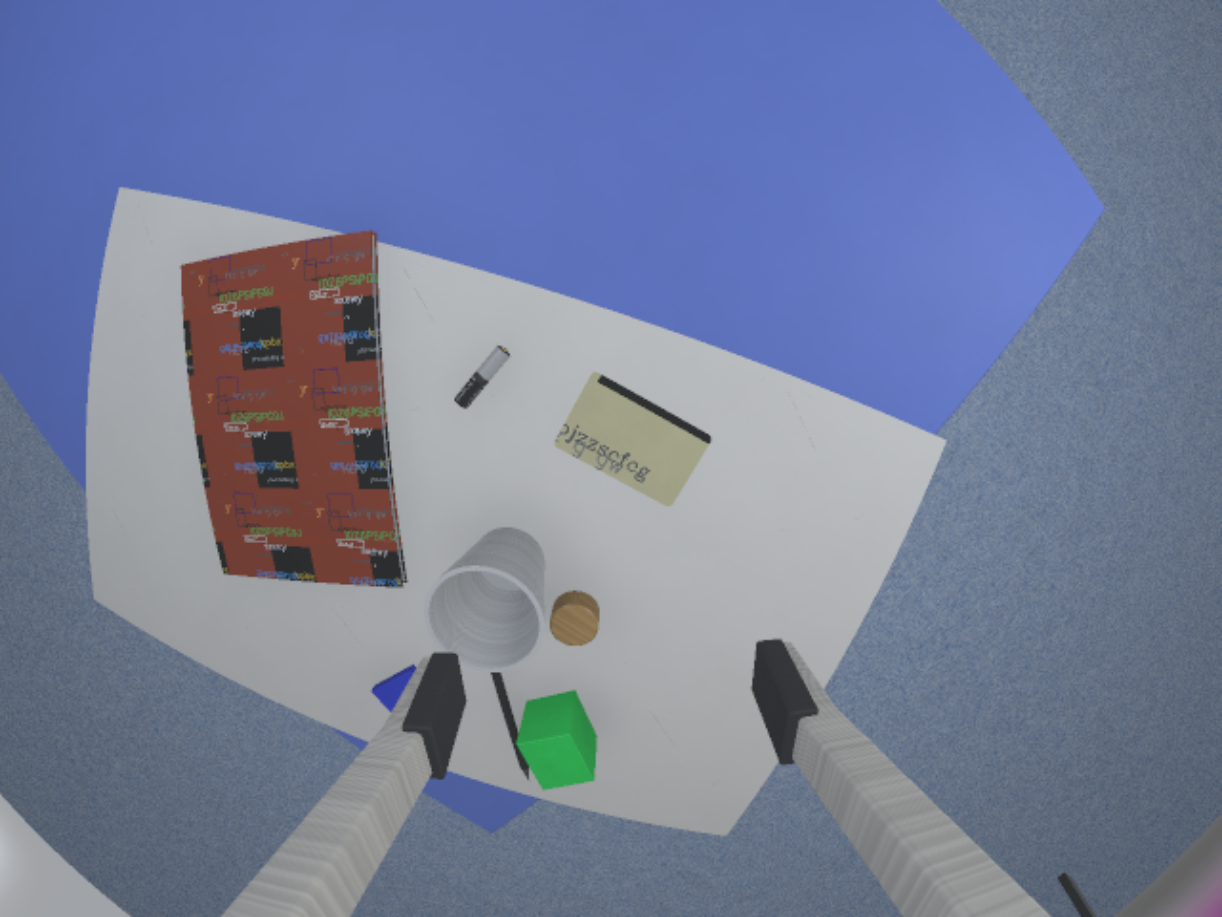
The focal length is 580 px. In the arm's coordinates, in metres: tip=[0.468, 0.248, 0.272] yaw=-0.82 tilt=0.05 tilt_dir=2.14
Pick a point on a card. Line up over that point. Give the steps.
Card: at (632, 440)
Going straight down, the gripper lands at: (618, 438)
Offset right in the picture: about 0.009 m
Offset up in the picture: about -0.002 m
Picture right, in the arm's axes = (cos(yaw), sin(yaw)) = (cos(-0.82), sin(-0.82)) = (0.682, -0.731)
Picture up, in the arm's axes = (-sin(yaw), cos(yaw)) = (0.731, 0.682)
Move = offset right * picture right + offset up * picture up = 0.009 * (0.682, -0.731) + (-0.002) * (0.731, 0.682) = (0.005, -0.008) m
Goal = tip + move = (0.468, 0.248) + (0.005, -0.008) = (0.473, 0.240) m
Length of the move = sqrt(0.005^2 + (-0.008)^2) = 0.009 m
Lined up to begin with (within 0.02 m)? 0.009 < 0.02, so yes
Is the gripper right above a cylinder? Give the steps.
Cylinder: at (575, 618)
Going straight down, the gripper lands at: (618, 438)
Offset right in the picture: about -0.031 m
Offset up in the picture: about -0.115 m
Picture right, in the arm's axes = (cos(yaw), sin(yaw)) = (cos(-0.82), sin(-0.82)) = (0.682, -0.731)
Picture up, in the arm's axes = (-sin(yaw), cos(yaw)) = (0.731, 0.682)
Move = offset right * picture right + offset up * picture up = -0.031 * (0.682, -0.731) + (-0.115) * (0.731, 0.682) = (-0.105, -0.056) m
Goal = tip + move = (0.468, 0.248) + (-0.105, -0.056) = (0.363, 0.192) m
Length of the move = sqrt((-0.105)^2 + (-0.056)^2) = 0.119 m
Lined up (within 0.02 m)? 0.119 >= 0.02, so no
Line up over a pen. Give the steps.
Pen: at (508, 719)
Going straight down, the gripper lands at: (618, 438)
Offset right in the picture: about -0.089 m
Offset up in the picture: about -0.217 m
Picture right, in the arm's axes = (cos(yaw), sin(yaw)) = (cos(-0.82), sin(-0.82)) = (0.682, -0.731)
Picture up, in the arm's axes = (-sin(yaw), cos(yaw)) = (0.731, 0.682)
Move = offset right * picture right + offset up * picture up = -0.089 * (0.682, -0.731) + (-0.217) * (0.731, 0.682) = (-0.219, -0.083) m
Goal = tip + move = (0.468, 0.248) + (-0.219, -0.083) = (0.249, 0.165) m
Length of the move = sqrt((-0.219)^2 + (-0.083)^2) = 0.234 m
Lined up to begin with (within 0.02 m)? 0.234 >= 0.02, so no
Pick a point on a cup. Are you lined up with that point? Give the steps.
Cup: at (491, 602)
Going straight down, the gripper lands at: (618, 438)
Offset right in the picture: about -0.086 m
Offset up in the picture: about -0.104 m
Picture right, in the arm's axes = (cos(yaw), sin(yaw)) = (cos(-0.82), sin(-0.82)) = (0.682, -0.731)
Picture up, in the arm's axes = (-sin(yaw), cos(yaw)) = (0.731, 0.682)
Move = offset right * picture right + offset up * picture up = -0.086 * (0.682, -0.731) + (-0.104) * (0.731, 0.682) = (-0.135, -0.008) m
Goal = tip + move = (0.468, 0.248) + (-0.135, -0.008) = (0.333, 0.240) m
Length of the move = sqrt((-0.135)^2 + (-0.008)^2) = 0.135 m
Lined up (within 0.02 m)? 0.135 >= 0.02, so no
